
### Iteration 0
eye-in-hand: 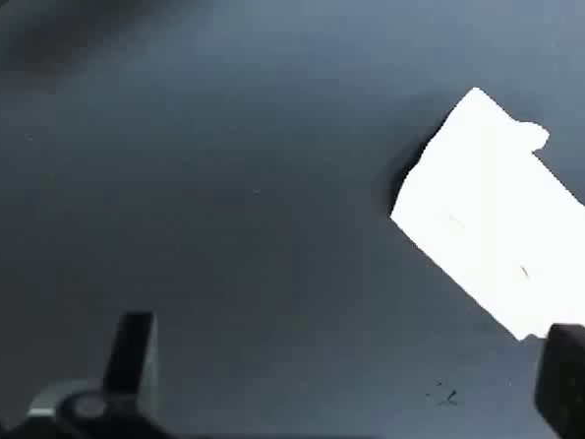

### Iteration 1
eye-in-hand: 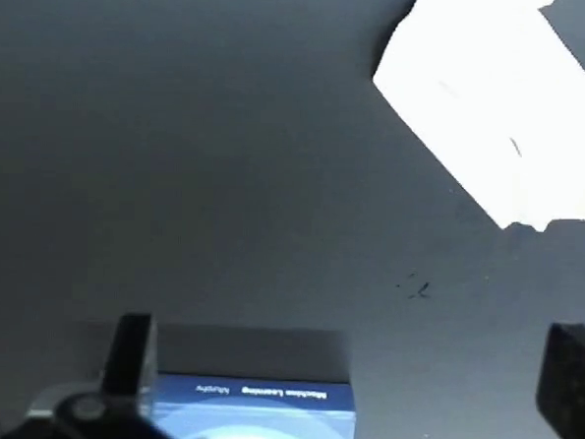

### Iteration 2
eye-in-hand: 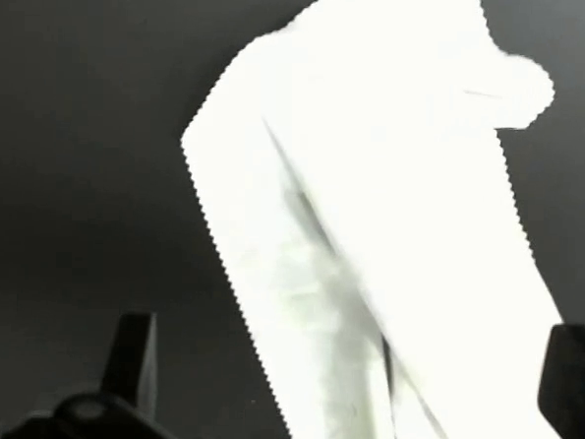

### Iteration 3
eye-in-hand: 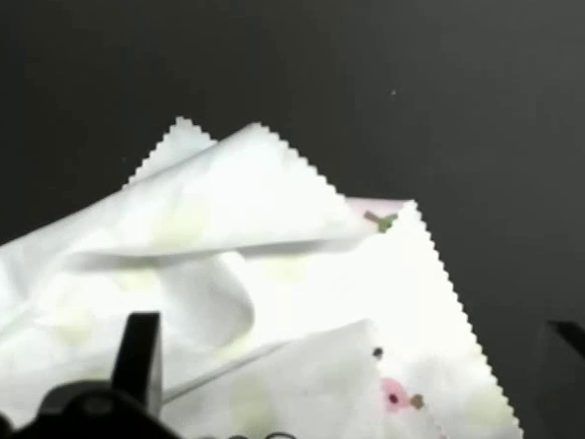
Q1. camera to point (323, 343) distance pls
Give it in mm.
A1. 216 mm.

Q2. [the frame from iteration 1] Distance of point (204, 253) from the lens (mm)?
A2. 607 mm.

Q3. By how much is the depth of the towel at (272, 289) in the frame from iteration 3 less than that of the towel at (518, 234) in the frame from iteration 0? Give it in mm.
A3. 390 mm.

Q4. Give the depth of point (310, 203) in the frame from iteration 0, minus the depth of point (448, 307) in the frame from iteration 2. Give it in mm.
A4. 324 mm.

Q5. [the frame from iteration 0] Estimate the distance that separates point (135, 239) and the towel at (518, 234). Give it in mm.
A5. 319 mm.

